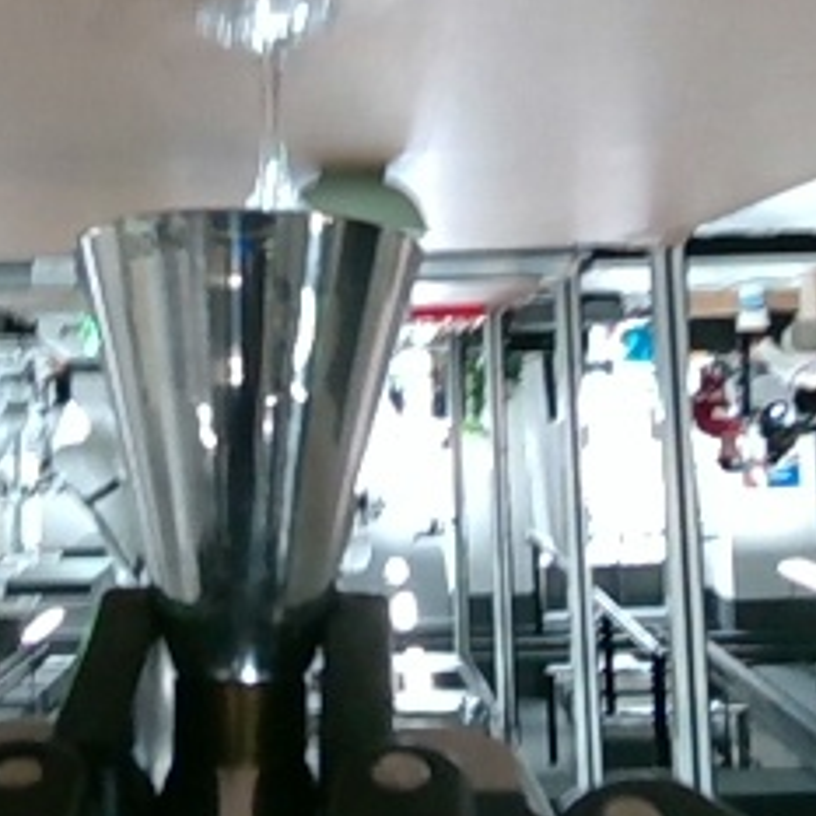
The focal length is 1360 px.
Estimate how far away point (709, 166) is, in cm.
119.4
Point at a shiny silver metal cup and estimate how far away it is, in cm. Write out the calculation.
Pixel: (250, 323)
Edge pixels: (250, 211), (250, 681)
Span in the image = 681 - 211 = 470 px
True span ≈ 4.9 cm
Distance = focal length × true span / span in the image = 1360 × 4.9 / 470 = 14.2 cm
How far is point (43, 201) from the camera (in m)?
1.305
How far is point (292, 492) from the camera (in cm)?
14.5
